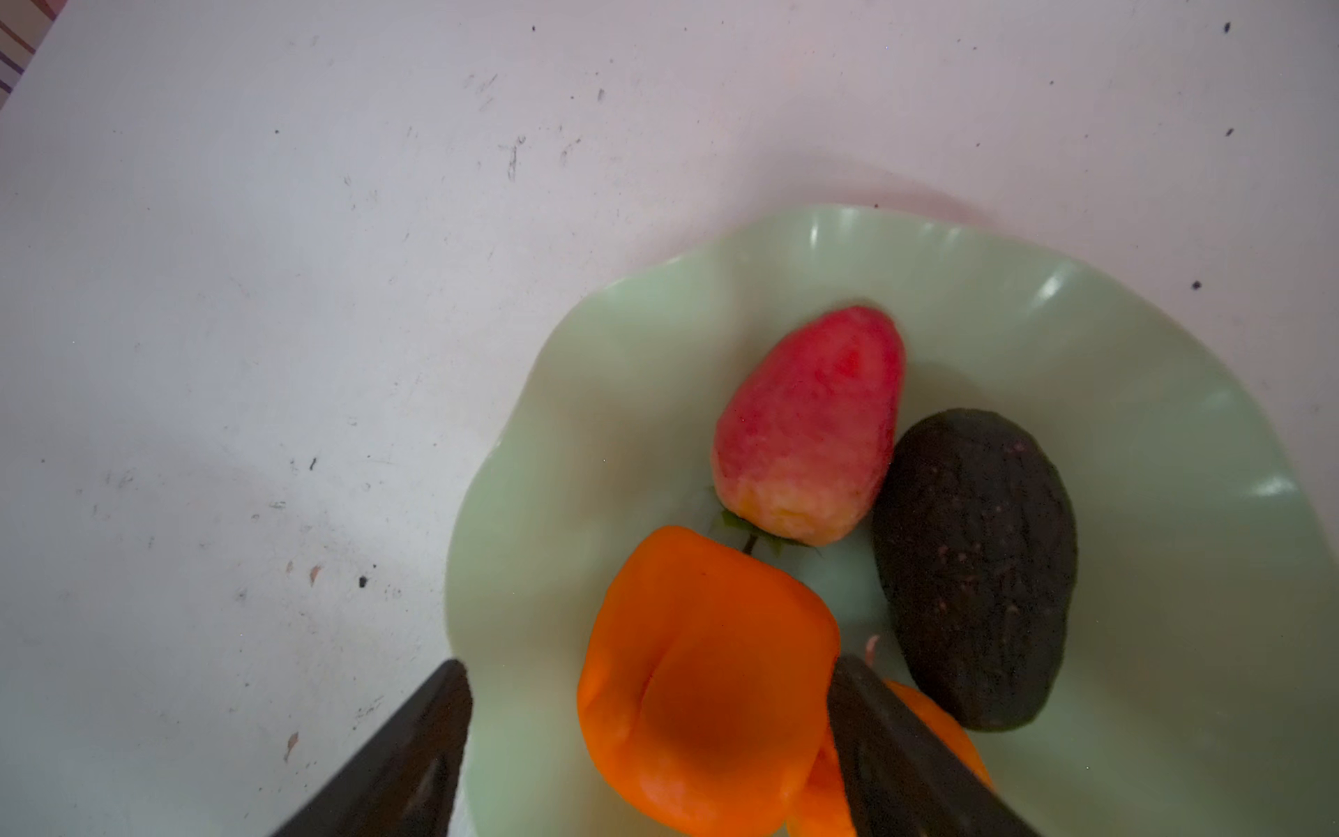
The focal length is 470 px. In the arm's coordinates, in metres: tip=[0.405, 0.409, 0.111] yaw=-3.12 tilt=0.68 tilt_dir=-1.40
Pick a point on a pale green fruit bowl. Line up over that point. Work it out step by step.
Pale green fruit bowl: pixel (1183, 736)
Spot straight below the gripper: (654, 645)
Gap right in the picture ≈ 0.141 m
Gap up in the picture ≈ -0.023 m
Picture right, in the arm's axes = (cos(yaw), sin(yaw)) = (cos(-3.12), sin(-3.12)) = (-1.000, -0.022)
Picture up, in the arm's axes = (-sin(yaw), cos(yaw)) = (0.022, -1.000)
Move = gap right * picture right + gap up * picture up = 0.141 * (-1.000, -0.022) + (-0.023) * (0.022, -1.000) = (-0.142, 0.020) m
Target = tip + move = (0.405, 0.409) + (-0.142, 0.020) = (0.263, 0.429) m
Length of the move = sqrt((-0.142)^2 + 0.020^2) = 0.143 m
Lined up already (within 0.02 m)? 0.143 >= 0.02, so no
